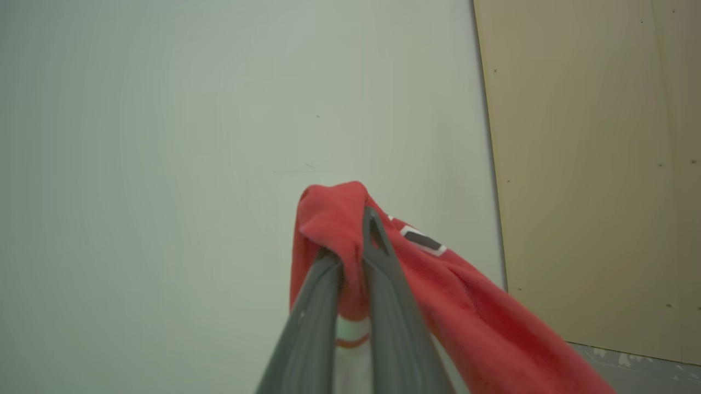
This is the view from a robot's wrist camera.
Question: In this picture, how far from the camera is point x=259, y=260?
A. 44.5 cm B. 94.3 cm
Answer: A

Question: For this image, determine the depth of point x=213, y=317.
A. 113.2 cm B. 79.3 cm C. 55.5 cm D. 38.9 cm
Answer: D

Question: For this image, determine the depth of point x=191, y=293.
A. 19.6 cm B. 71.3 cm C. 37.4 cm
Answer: C

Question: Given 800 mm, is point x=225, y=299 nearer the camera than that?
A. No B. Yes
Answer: B

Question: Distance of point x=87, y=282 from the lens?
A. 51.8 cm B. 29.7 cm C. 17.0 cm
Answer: B

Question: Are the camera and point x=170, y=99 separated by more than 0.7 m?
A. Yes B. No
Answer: B

